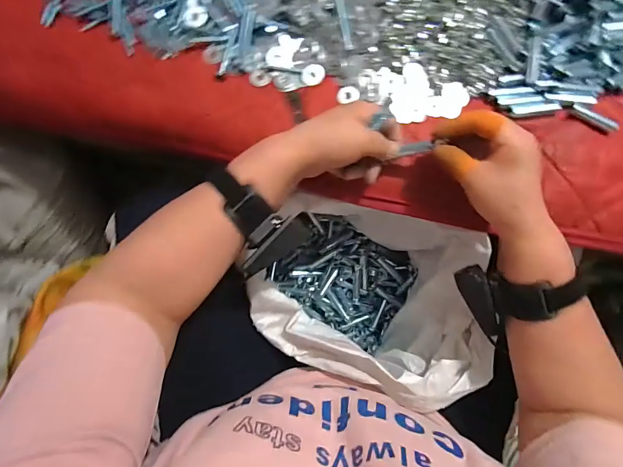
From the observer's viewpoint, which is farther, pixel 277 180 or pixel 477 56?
pixel 477 56

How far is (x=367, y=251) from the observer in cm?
56.7

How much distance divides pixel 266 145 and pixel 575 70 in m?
0.349

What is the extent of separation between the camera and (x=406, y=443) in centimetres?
26.0

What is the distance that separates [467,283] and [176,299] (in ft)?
0.912

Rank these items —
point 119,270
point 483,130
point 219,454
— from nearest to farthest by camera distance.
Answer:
1. point 219,454
2. point 119,270
3. point 483,130

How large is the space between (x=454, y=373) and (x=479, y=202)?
0.226 metres

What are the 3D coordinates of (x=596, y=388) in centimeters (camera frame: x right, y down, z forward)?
(25.2, 13.7, 32.3)

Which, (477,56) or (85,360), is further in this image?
(477,56)

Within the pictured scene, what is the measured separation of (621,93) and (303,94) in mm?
355

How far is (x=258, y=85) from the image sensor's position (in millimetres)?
421

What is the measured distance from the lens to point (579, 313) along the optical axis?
32.6 centimetres

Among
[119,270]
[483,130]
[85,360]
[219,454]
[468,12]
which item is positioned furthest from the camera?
[468,12]

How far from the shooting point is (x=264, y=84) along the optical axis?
1.383 feet

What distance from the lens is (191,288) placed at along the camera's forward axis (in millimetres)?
318

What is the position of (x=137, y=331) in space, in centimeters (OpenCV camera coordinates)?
(-13.7, 7.7, 28.6)

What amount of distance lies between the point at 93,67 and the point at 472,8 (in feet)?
1.408

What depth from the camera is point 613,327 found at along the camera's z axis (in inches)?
28.37

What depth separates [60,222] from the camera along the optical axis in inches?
26.47

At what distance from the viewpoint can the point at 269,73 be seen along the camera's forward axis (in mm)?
420

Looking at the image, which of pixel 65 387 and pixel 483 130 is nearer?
pixel 65 387

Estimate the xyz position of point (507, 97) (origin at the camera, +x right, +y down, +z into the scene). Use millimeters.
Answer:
(222, -154, 411)

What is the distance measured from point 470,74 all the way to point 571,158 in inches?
5.64
